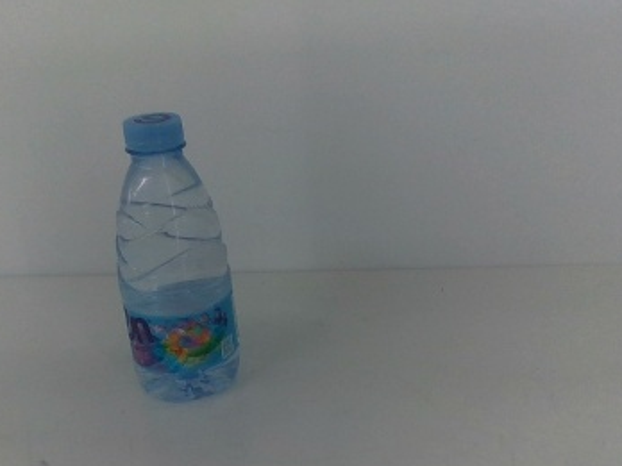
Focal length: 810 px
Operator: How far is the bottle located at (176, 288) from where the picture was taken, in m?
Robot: 0.452m.
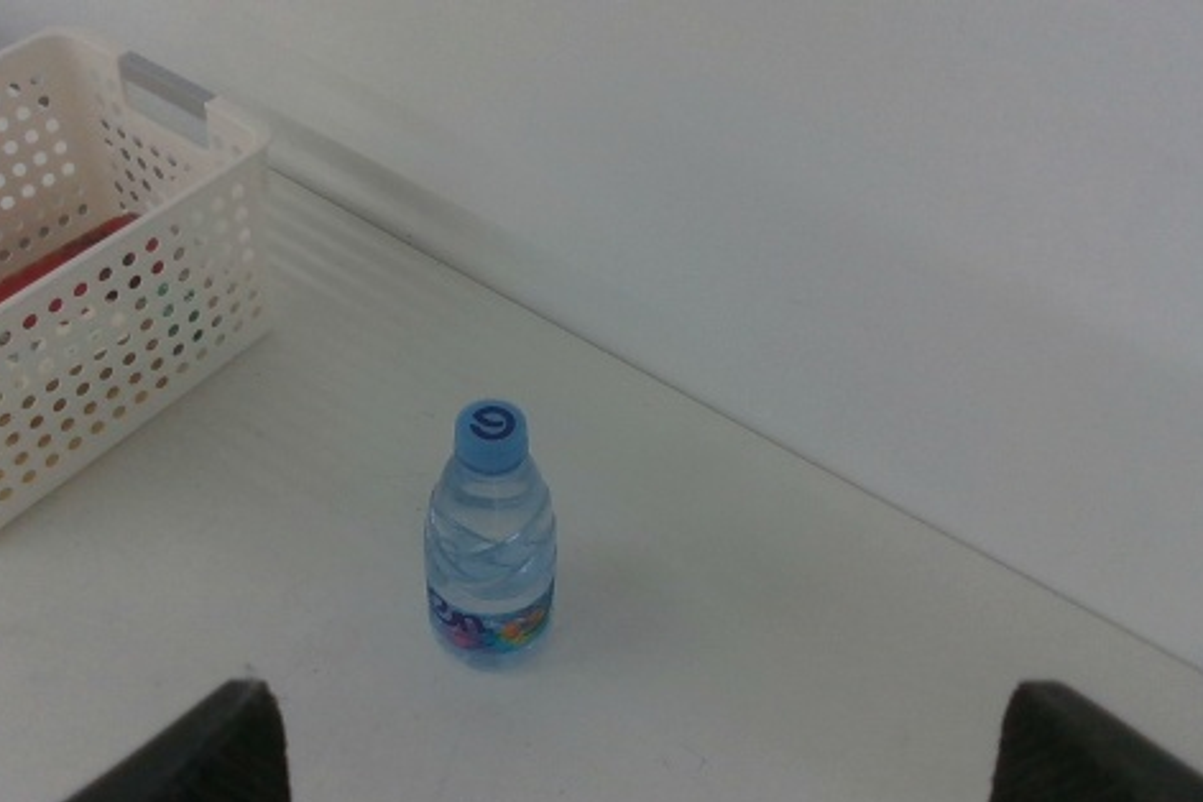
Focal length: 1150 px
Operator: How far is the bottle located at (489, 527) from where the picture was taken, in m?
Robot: 0.515m.
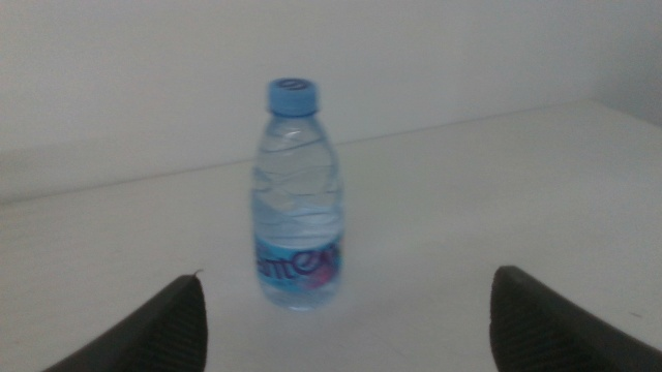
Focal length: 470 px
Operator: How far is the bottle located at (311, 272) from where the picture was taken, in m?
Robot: 0.334m.
